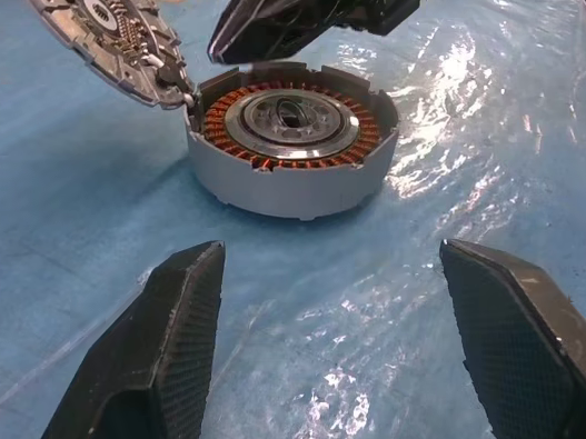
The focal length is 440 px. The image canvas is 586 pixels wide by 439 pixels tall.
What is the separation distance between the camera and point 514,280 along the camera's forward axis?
77 mm

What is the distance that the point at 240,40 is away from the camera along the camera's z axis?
17.5 centimetres

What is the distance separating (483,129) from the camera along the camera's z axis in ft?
0.83

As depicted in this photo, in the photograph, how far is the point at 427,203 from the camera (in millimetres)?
197

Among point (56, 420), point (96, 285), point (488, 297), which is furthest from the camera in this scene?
point (96, 285)

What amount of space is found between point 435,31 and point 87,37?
1.043ft

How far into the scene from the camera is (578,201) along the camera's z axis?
0.21 m

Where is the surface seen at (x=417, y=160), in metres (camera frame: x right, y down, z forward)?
(0.063, -0.030, 0.223)

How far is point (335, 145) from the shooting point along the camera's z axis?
0.584 ft

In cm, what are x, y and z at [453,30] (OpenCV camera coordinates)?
(14.0, -16.6, 38.2)

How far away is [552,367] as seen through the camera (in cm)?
6.4

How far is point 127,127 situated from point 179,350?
184mm

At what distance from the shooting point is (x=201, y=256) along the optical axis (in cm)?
9.0

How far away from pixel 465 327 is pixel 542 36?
1.306 feet

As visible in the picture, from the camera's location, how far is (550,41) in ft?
1.26

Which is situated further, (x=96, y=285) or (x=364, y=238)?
(x=364, y=238)

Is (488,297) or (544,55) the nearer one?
(488,297)

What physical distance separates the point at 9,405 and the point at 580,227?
0.738 ft

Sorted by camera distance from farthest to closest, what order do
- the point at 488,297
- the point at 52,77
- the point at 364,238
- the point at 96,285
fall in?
the point at 52,77 > the point at 364,238 > the point at 96,285 > the point at 488,297

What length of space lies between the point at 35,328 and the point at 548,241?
0.20m

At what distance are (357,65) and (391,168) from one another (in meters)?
0.12

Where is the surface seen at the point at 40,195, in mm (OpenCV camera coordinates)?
(-108, -10, 183)

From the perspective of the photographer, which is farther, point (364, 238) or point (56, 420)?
point (364, 238)
